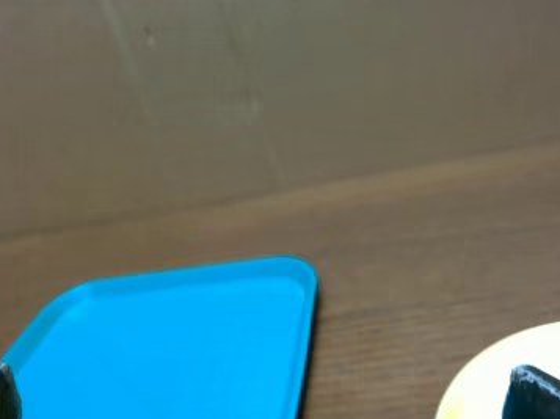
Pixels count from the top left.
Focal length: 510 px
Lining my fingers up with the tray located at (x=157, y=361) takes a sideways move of 8.8 cm to the left.
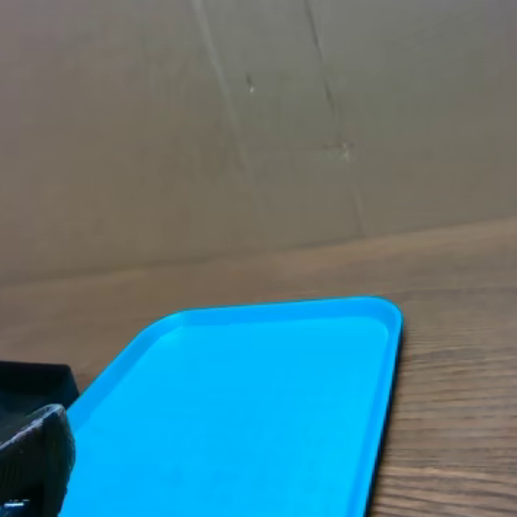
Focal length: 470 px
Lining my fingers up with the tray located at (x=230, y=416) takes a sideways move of 5.5 cm to the left.
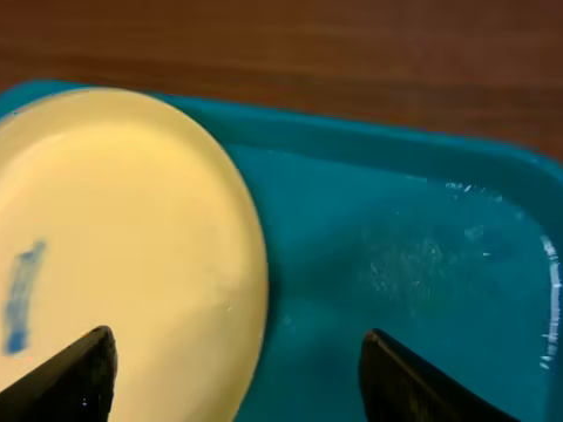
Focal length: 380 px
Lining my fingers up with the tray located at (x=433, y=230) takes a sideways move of 7.9 cm to the right.
